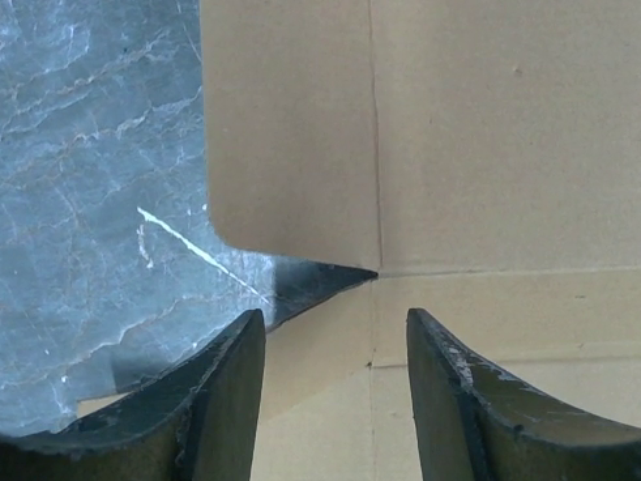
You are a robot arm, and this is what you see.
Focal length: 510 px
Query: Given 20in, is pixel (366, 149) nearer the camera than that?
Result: Yep
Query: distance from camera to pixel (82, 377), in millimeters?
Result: 227mm
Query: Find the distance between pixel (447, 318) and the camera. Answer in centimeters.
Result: 20.2cm
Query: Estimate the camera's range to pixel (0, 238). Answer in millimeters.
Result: 217mm
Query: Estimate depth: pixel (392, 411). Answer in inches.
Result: 8.6in
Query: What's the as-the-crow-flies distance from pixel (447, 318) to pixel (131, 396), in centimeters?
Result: 14.1cm
